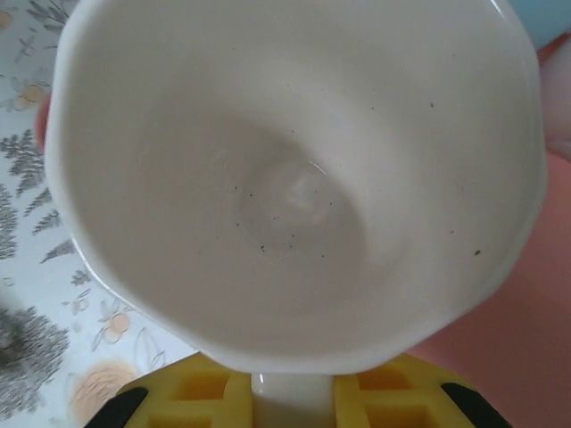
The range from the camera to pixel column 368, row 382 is 68mm.
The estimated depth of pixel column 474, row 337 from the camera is 203mm.
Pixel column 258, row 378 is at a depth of 61mm.
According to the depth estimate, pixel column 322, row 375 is 60mm from the camera.
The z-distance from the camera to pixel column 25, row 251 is 203mm.
